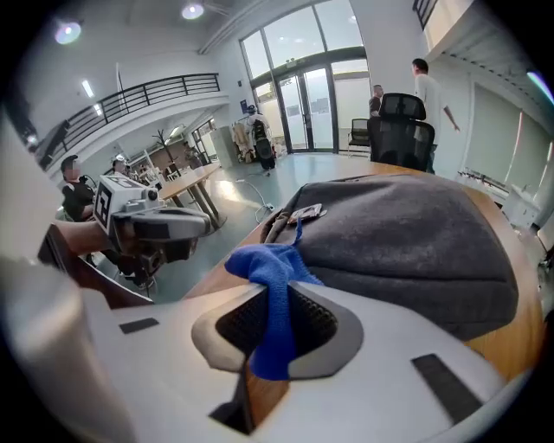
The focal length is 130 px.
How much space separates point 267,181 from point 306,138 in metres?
2.240

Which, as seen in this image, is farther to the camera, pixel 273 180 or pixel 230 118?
pixel 230 118

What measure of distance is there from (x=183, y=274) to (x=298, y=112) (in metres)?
4.701

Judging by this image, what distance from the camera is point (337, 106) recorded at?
2.639 m

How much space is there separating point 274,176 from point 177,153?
566.7cm

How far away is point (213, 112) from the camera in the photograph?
4.352 meters

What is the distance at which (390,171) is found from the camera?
0.497 m

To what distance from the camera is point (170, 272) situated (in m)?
1.294

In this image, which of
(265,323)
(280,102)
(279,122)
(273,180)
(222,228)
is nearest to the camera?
(265,323)

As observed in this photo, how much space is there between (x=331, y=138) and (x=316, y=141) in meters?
0.483

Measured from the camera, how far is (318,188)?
0.277m

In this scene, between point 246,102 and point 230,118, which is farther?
point 230,118

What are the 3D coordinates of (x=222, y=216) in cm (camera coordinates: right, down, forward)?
(-87.8, -2.7, 200.1)

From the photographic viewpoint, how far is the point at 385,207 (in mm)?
141

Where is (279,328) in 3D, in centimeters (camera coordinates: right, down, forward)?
(0.1, 8.9, 8.8)

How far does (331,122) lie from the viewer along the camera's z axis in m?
3.004

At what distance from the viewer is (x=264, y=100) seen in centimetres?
355.3

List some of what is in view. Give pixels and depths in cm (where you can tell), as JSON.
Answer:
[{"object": "cloth", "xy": [273, 276], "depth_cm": 10.3}, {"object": "backpack", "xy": [407, 243]}]
